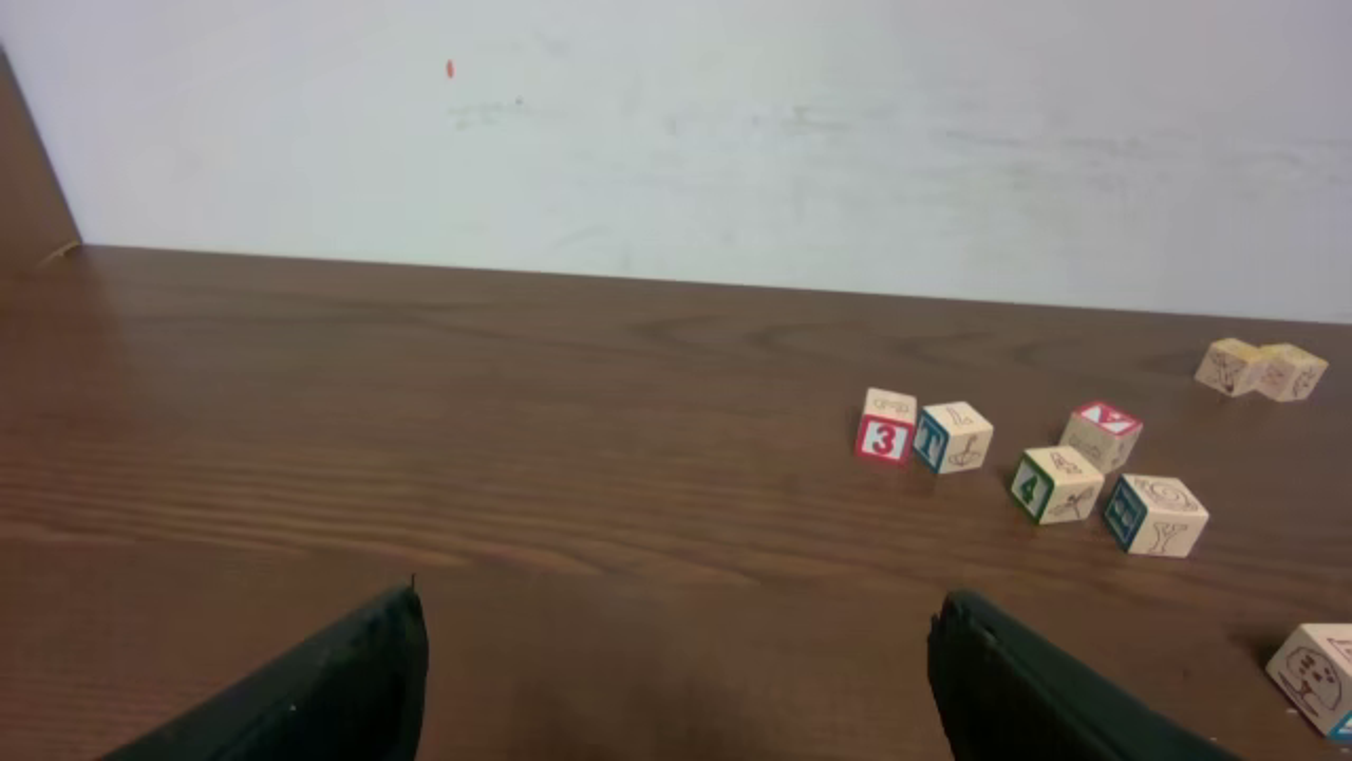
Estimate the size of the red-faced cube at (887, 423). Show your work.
Actual size ~ 3.8 cm
Edge pixels: (881, 456), (894, 394)
Apparent size = sqrt((894 - 881)**2 + (456 - 394)**2) = 63 px
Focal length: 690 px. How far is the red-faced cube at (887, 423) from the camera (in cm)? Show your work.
Depth = focal length * actual size / apparent size = 690 * 3.8 / 63 = 41.6 cm
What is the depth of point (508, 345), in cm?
50.9
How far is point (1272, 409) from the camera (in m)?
0.483
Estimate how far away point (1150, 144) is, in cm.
55.3
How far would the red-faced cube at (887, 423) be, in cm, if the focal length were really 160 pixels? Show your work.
Depth = focal length * actual size / apparent size = 160 * 3.8 / 63 = 9.7 cm
